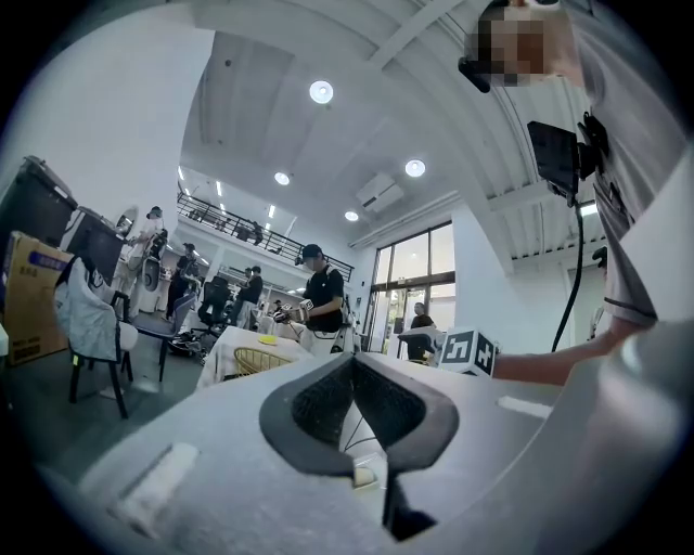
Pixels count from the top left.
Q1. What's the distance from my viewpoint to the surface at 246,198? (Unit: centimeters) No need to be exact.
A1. Depth: 627 centimeters.

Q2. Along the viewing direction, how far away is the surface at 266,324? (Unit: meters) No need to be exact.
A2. Roughly 2.40 meters from the viewpoint.

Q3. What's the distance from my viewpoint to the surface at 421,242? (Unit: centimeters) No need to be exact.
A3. Looks like 518 centimeters.

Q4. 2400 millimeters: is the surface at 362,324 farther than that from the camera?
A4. yes

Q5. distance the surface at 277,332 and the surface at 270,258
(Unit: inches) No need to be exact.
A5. Around 155 inches, point to point.

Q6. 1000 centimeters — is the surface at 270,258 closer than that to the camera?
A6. yes

